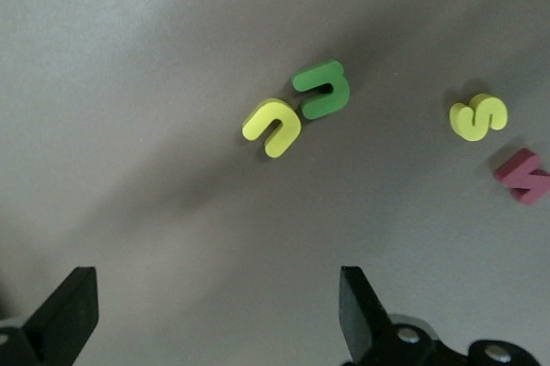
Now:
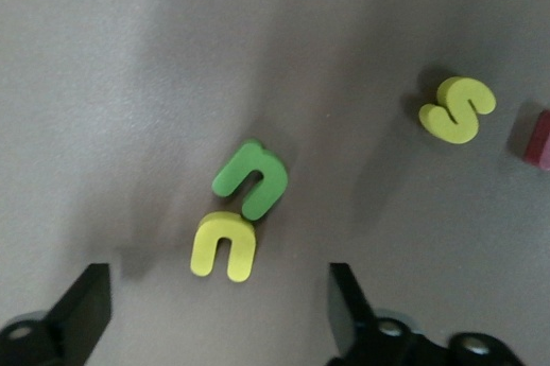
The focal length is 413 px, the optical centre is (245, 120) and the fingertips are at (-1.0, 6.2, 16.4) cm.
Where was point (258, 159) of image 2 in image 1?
[336, 77]
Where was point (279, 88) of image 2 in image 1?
[377, 36]
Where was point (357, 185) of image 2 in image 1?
[384, 132]
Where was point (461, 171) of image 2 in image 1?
[452, 159]
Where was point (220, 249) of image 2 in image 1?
[270, 128]
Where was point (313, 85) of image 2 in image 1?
[399, 47]
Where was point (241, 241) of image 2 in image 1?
[289, 129]
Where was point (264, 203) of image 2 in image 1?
[321, 110]
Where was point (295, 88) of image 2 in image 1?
[387, 43]
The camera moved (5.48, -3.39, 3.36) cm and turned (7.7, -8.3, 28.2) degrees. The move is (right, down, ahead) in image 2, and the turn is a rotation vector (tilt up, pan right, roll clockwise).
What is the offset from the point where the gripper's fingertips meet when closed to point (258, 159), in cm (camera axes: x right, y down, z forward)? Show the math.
In image 1: (336, 77)
Lens distortion: small
With the camera's turn undone = (336, 77) rotated by (-7.7, 8.3, -28.2) degrees = (378, 76)
Disparity in x = 378 - 258 = 120 px
Pixels from centre = 378 - 245 = 133 px
Depth = (focal length * move right - pixels from centre * move ahead) / disparity = (413 * 5.48 - 133 * 3.36) / 120 = (2263.24 - 446.88) / 120 = 1816.36 / 120 = 15.1 cm
Right of the camera = (x - centre x) * depth / focal length = (258 - 245) * 15.1 / 413 = 0.5 cm
Down from the camera = (y - centre y) * depth / focal length = (159 - 120) * 15.1 / 413 = 1.4 cm
Offset = (right, down, depth) - fingertips = (0.5, 1.4, 15.1) - (-1.0, 6.2, 16.4) = (1.5, -4.8, -1.3) cm
Between the fingers? no
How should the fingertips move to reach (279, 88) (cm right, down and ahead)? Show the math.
In image 1: (377, 36)
Lens distortion: small
With the camera's turn undone = (377, 36) rotated by (-7.7, 8.3, -28.2) degrees = (395, 20)
Disparity in x = 395 - 279 = 116 px
Pixels from centre = 395 - 245 = 150 px
Depth = (focal length * move right - pixels from centre * move ahead) / disparity = (413 * 5.48 - 150 * 3.36) / 116 = (2263.24 - 504) / 116 = 1759.24 / 116 = 15.2 cm
Right of the camera = (x - centre x) * depth / focal length = (279 - 245) * 15.2 / 413 = 1.3 cm
Down from the camera = (y - centre y) * depth / focal length = (88 - 120) * 15.2 / 413 = -1.2 cm
Offset = (right, down, depth) - fingertips = (1.3, -1.2, 15.2) - (-1.0, 6.2, 16.4) = (2.3, -7.4, -1.2) cm
Between the fingers? no
